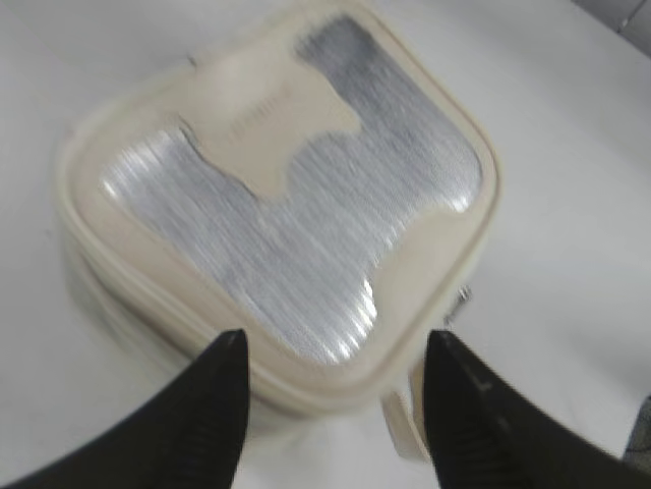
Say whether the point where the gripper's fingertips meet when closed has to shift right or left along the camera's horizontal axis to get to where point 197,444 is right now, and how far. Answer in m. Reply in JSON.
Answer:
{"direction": "left", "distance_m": 0.023}

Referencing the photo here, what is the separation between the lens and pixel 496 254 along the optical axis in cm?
38.3

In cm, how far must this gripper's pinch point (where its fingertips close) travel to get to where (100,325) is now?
21.1

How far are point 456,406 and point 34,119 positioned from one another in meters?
0.341

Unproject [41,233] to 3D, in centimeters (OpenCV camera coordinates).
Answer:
(-16.9, 0.3, 30.0)

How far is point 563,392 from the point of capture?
341mm

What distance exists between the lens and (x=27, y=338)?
27.0 cm

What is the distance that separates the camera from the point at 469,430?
8.7 cm

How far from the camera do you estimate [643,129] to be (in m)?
0.508

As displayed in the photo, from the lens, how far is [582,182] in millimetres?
447

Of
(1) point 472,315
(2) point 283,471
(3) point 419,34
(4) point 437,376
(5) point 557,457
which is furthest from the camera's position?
(3) point 419,34

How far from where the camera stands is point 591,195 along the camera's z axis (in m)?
0.443

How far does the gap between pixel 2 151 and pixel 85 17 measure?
13.4 centimetres

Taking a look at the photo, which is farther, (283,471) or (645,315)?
(645,315)

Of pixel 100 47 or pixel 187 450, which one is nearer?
pixel 187 450

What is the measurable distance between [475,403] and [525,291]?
1.028ft

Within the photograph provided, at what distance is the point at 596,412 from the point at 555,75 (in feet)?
1.087

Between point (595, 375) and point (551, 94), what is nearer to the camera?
point (595, 375)

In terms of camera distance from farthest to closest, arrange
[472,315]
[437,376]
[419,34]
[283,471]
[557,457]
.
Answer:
[419,34] > [472,315] > [283,471] > [437,376] > [557,457]

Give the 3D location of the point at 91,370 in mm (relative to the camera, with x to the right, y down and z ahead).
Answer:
(-126, 76, 270)

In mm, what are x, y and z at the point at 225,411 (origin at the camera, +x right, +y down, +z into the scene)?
(-19, 35, 97)

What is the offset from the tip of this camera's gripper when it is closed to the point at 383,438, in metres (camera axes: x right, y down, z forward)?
(0.031, 0.087, 0.172)

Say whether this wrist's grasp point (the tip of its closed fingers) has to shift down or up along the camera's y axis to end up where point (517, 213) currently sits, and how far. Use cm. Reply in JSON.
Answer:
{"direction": "up", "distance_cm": 4.7}

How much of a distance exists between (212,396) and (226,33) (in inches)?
15.29

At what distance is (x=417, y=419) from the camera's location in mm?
301

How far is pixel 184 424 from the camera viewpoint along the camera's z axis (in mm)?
78

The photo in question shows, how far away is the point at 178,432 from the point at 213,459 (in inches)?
0.72
